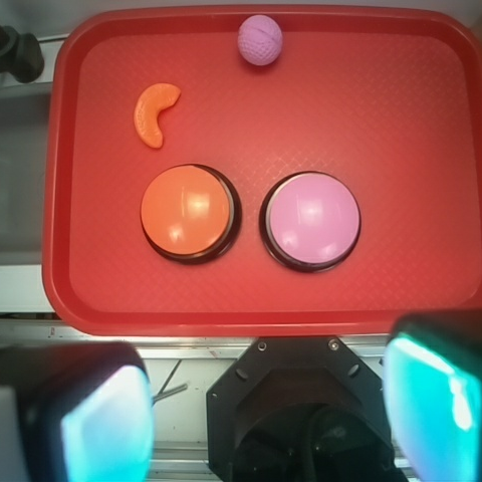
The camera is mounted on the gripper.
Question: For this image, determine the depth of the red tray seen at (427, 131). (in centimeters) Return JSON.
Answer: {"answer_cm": 30.7}

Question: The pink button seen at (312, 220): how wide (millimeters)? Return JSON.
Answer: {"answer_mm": 86}

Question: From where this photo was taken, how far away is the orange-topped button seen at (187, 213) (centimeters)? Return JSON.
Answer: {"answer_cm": 27.6}

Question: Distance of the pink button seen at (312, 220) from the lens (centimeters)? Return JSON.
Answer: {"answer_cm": 27.8}

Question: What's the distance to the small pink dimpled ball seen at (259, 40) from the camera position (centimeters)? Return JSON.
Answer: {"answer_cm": 27.9}

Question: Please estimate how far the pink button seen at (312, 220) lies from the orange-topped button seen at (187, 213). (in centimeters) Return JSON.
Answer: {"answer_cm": 10.5}

